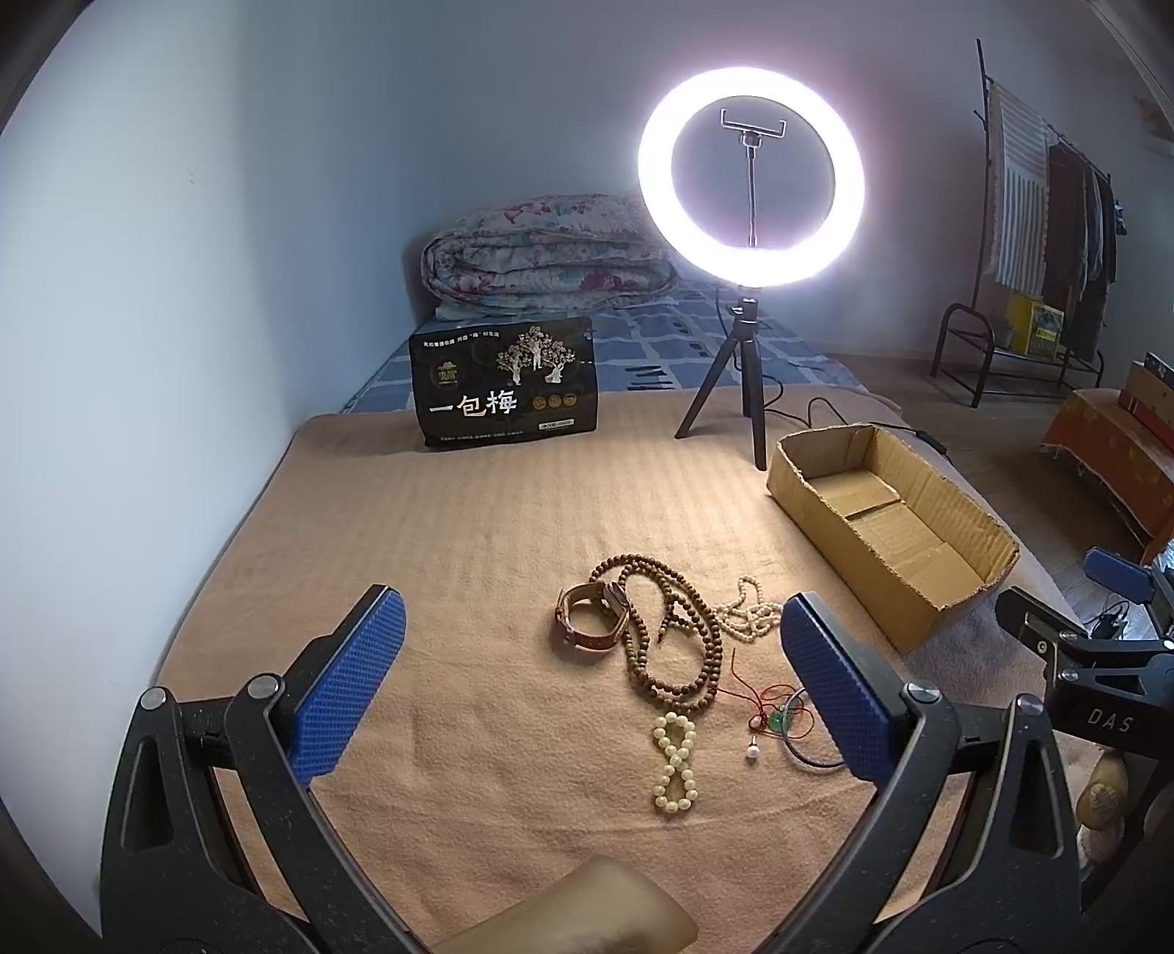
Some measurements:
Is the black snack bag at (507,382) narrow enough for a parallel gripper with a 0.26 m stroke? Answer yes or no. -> Yes
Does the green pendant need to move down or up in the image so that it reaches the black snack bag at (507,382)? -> Up
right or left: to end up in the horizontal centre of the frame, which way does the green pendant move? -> Left
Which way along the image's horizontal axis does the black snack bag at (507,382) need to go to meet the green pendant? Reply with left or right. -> Right
